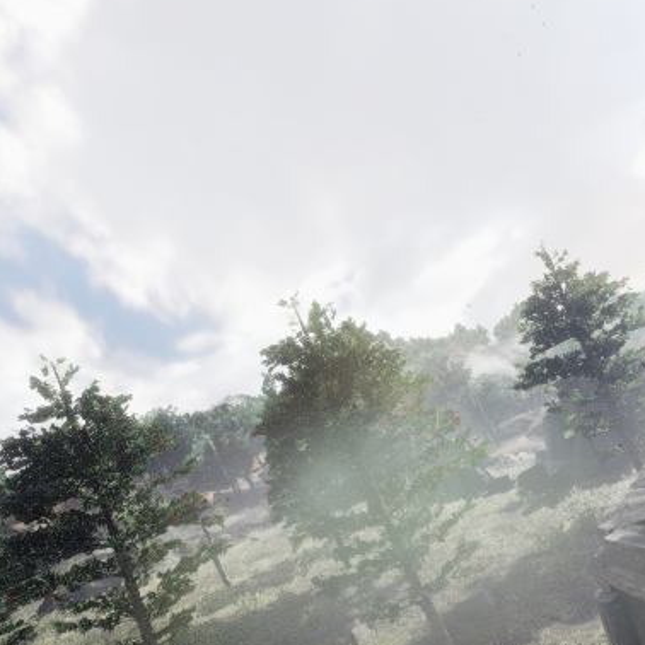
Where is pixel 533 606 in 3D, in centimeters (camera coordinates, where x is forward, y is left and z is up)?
(1370, -593, -806)

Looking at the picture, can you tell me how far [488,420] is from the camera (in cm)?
5978

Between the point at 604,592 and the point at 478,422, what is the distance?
55.5 metres

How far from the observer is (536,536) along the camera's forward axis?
67.7 ft

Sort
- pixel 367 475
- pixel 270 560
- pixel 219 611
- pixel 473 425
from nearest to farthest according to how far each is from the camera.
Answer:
pixel 367 475
pixel 219 611
pixel 270 560
pixel 473 425

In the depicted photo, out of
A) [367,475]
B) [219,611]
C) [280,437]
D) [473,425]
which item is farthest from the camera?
[473,425]

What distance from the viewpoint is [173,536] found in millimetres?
48479

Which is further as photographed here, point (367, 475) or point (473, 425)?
point (473, 425)

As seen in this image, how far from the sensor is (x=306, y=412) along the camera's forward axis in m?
13.7

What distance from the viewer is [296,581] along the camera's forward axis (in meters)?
27.3

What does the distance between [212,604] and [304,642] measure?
12051mm

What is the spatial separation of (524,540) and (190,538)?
140ft

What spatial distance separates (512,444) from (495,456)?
2395 millimetres

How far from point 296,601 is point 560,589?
44.1 ft

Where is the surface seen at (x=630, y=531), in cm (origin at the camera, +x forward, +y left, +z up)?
(668, -427, -290)

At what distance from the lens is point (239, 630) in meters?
21.8

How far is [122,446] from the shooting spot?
18247 mm

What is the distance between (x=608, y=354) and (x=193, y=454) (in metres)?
66.8

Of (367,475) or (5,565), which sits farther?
(5,565)

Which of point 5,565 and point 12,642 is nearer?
point 5,565

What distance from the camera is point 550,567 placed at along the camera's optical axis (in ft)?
53.7

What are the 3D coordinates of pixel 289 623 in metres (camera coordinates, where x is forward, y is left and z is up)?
(20.49, 1.34, -12.03)

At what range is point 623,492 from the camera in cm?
2264
